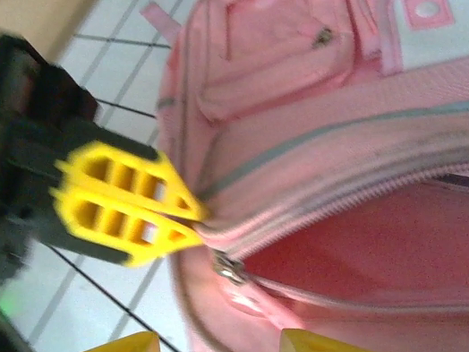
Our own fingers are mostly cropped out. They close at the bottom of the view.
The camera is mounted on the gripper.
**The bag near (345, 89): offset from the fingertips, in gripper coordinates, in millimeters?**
You'd move 83 mm to the right, 46 mm up and 169 mm forward.

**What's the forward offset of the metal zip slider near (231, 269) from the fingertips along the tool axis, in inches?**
About 1.8 in.

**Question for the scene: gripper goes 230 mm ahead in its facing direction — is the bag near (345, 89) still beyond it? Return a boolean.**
False

